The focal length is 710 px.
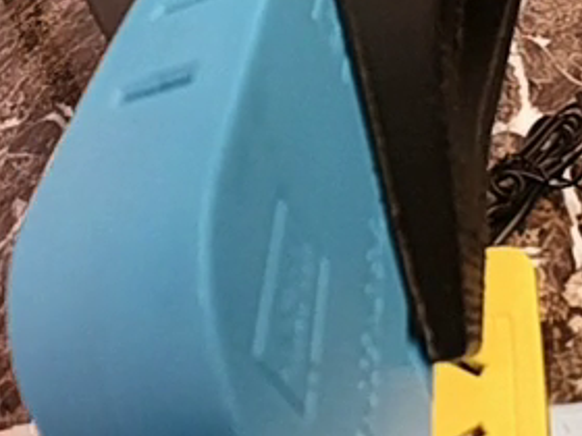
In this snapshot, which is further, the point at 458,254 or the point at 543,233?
the point at 543,233

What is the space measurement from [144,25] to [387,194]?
0.03 meters

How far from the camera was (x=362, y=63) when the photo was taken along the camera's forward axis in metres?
0.07

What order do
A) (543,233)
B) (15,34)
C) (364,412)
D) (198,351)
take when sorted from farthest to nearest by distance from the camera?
(15,34) > (543,233) > (364,412) > (198,351)

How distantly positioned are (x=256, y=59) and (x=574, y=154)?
0.727 feet

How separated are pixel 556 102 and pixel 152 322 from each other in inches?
10.64

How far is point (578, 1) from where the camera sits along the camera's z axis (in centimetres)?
32.1

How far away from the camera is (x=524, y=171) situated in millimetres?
247

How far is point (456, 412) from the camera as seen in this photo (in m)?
0.10

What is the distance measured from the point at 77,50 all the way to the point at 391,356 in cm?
38.2

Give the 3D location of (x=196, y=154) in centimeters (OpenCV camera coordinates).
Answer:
(-0.6, -0.4, 4.4)

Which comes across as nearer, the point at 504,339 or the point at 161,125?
the point at 161,125

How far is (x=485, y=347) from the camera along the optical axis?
0.11 meters

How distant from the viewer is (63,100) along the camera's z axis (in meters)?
0.37

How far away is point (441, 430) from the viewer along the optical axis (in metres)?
0.10

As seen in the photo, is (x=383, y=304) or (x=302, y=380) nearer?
(x=302, y=380)

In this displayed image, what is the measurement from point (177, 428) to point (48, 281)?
1.3cm

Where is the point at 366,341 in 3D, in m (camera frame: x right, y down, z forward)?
(0.007, 0.011, 0.063)

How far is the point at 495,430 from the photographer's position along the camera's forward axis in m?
0.10

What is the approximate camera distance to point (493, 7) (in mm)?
106

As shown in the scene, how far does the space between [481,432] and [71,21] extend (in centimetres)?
40.6

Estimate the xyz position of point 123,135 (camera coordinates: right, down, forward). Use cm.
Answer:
(-1.2, -0.6, 4.9)

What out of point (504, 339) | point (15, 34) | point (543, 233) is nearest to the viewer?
point (504, 339)
